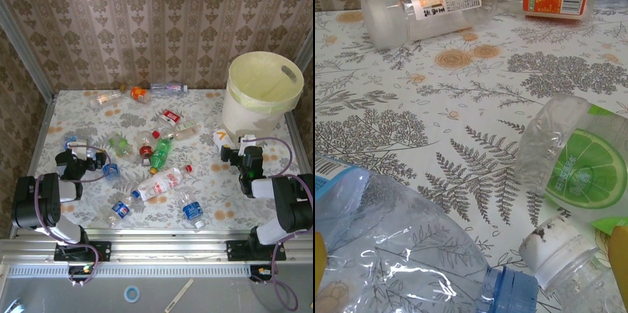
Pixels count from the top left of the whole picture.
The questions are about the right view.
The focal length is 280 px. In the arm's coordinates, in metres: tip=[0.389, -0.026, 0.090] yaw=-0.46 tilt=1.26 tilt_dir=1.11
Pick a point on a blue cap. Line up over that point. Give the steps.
Blue cap: at (515, 292)
Spot straight below the gripper: (464, 310)
Error right in the picture ≈ 0.021 m
Error up in the picture ≈ -0.005 m (as if seen from straight overhead; perspective puts the point's pixel above the landing spot)
Picture right, in the arm's axes = (cos(yaw), sin(yaw)) = (cos(-0.46), sin(-0.46)) = (0.896, -0.444)
Picture up, in the arm's axes = (-sin(yaw), cos(yaw)) = (0.444, 0.896)
Move = error right * picture right + error up * picture up = 0.021 * (0.896, -0.444) + (-0.005) * (0.444, 0.896) = (0.017, -0.014) m
New position = tip + move = (0.389, -0.026) + (0.017, -0.014) = (0.406, -0.040) m
Distance to move = sqrt(0.017^2 + (-0.014)^2) = 0.022 m
Already lined up (within 0.02 m)? 0.022 >= 0.02, so no
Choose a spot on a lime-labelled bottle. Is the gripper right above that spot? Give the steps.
Lime-labelled bottle: at (594, 172)
Spot straight below the gripper: (464, 310)
Error right in the picture ≈ 0.068 m
Error up in the picture ≈ 0.049 m
Picture right, in the arm's axes = (cos(yaw), sin(yaw)) = (cos(-0.46), sin(-0.46)) = (0.896, -0.444)
Picture up, in the arm's axes = (-sin(yaw), cos(yaw)) = (0.444, 0.896)
Move = error right * picture right + error up * picture up = 0.068 * (0.896, -0.444) + 0.049 * (0.444, 0.896) = (0.083, 0.014) m
New position = tip + move = (0.389, -0.026) + (0.083, 0.014) = (0.472, -0.012) m
Distance to move = sqrt(0.083^2 + 0.014^2) = 0.084 m
Lined up (within 0.02 m)? 0.084 >= 0.02, so no
